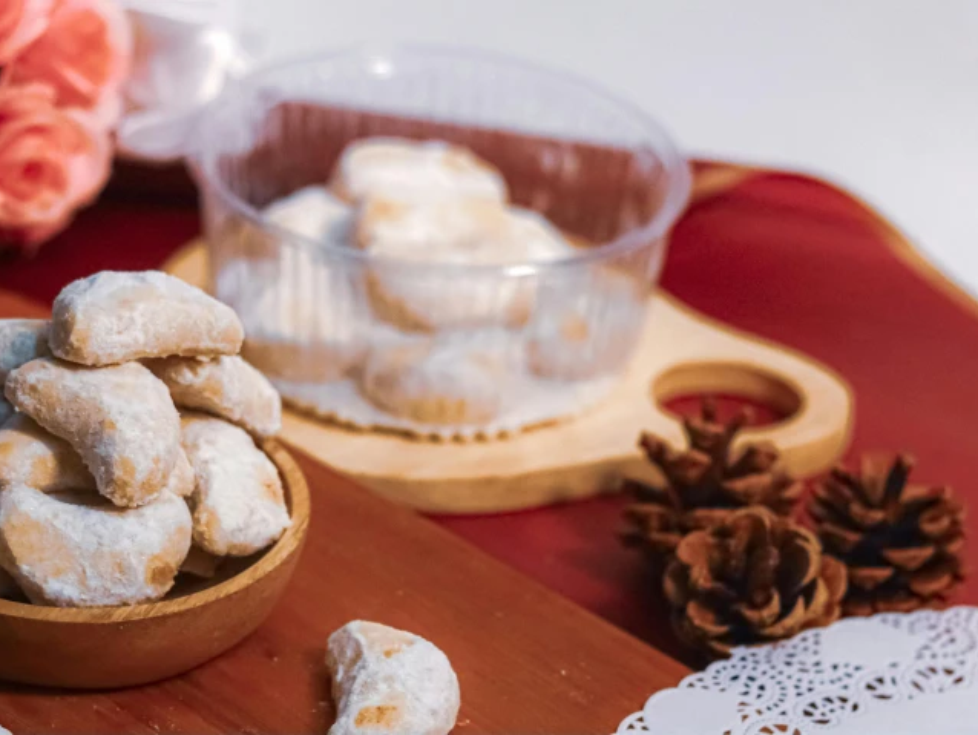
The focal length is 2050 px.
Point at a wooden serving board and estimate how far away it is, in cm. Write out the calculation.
Position in the image: (592, 431)
Opposite edges: (293, 445), (850, 395)
Apparent size = sqrt((850 - 293)**2 + (445 - 395)**2) = 559 px
Real size ~ 17.4 cm
Distance = focal length * real size / apparent size = 2050 * 17.4 / 559 = 63.8 cm
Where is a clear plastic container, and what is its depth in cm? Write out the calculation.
Position in the image: (437, 306)
Opposite edges: (203, 209), (658, 269)
Apparent size = sqrt((658 - 203)**2 + (269 - 209)**2) = 459 px
Real size ~ 14.7 cm
Distance = focal length * real size / apparent size = 2050 * 14.7 / 459 = 65.7 cm
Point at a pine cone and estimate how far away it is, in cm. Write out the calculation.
Position in the image: (751, 582)
Opposite edges: (666, 596), (843, 568)
Apparent size = sqrt((843 - 666)**2 + (596 - 568)**2) = 179 px
Real size ~ 4.8 cm
Distance = focal length * real size / apparent size = 2050 * 4.8 / 179 = 55.0 cm
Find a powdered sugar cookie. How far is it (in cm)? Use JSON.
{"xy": [89, 547], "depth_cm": 47.2}
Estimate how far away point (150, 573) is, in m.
0.475
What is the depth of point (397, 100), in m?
0.782
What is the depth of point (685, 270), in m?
0.784
